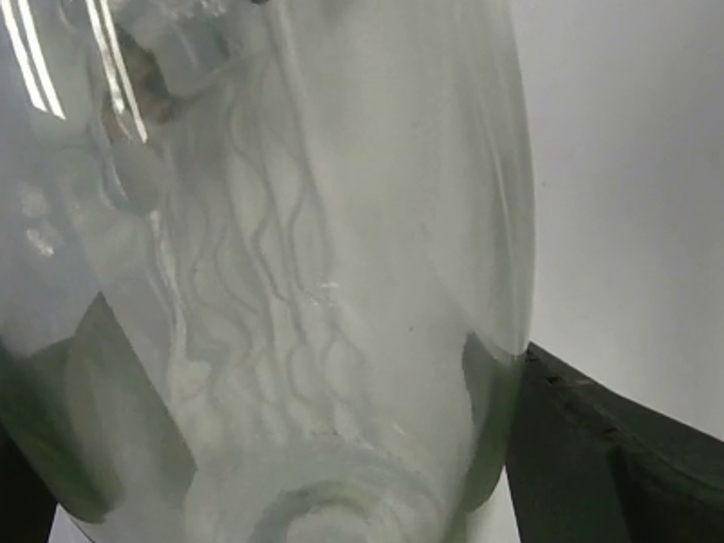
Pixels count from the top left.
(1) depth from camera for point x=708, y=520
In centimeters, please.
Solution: 7.1 cm, roughly.
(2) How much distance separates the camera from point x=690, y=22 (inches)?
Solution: 10.2 in, roughly.
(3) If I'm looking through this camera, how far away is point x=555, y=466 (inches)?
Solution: Around 4.5 in.
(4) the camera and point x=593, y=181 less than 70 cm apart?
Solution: Yes
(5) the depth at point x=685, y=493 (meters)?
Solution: 0.075 m from the camera.
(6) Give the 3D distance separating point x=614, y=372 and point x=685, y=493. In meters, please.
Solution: roughly 0.239 m
